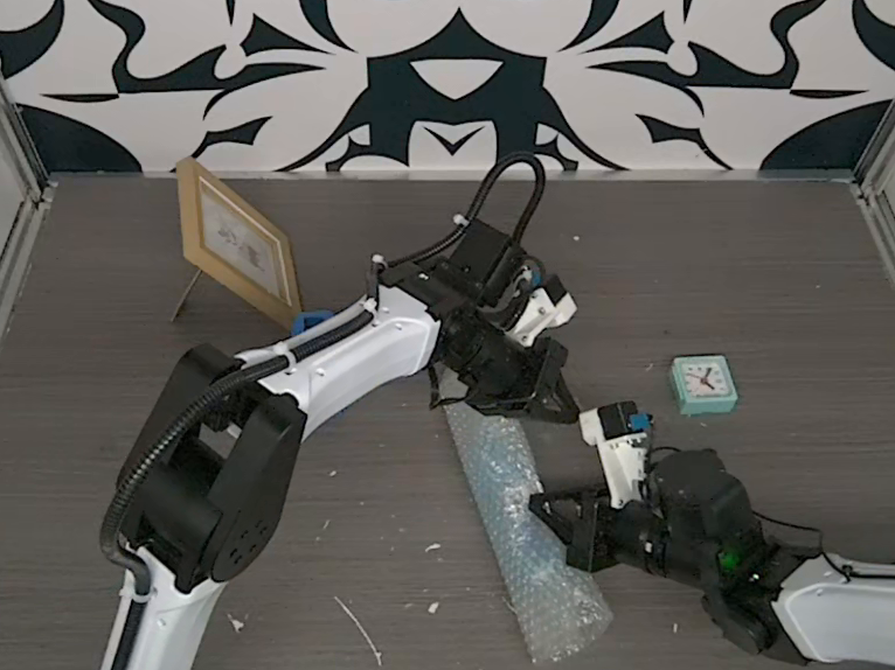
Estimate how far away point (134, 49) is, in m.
1.109
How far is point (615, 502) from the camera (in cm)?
78.3
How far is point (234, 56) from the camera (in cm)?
111.1
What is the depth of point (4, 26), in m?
1.078
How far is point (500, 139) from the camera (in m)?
1.238
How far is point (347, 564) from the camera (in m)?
0.892
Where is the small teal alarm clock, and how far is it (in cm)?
(703, 384), 100.2 cm
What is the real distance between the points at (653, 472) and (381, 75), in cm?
63.6
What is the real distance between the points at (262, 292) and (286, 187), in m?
0.282
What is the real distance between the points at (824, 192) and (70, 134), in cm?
105.5
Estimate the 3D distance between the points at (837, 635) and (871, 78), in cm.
79.7
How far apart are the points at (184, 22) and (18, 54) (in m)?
0.216
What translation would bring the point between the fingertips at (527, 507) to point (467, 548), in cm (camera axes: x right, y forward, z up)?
-5.6, 3.2, -5.0
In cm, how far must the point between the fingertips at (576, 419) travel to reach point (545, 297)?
12.9
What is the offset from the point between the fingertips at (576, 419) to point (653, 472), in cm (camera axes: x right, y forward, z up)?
3.1, -17.1, -1.4
